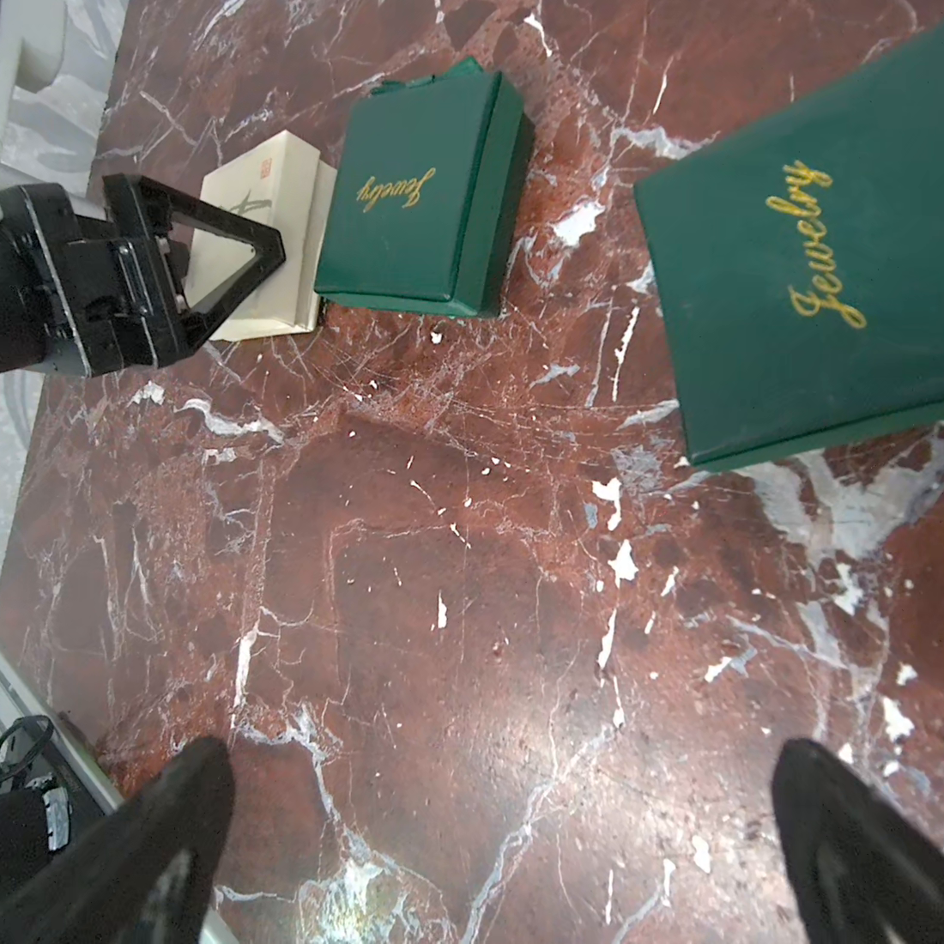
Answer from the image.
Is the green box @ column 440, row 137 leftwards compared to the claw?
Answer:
Yep.
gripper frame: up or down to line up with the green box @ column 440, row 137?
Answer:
Up.
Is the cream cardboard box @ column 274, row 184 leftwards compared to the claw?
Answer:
Yep.
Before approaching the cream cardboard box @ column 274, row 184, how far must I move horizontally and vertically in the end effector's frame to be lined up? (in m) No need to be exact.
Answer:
Left by 0.11 m, then up by 0.06 m.
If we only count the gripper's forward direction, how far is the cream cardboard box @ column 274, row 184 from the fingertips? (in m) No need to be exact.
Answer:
0.24 m.
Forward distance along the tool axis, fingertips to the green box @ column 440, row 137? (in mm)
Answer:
193 mm.
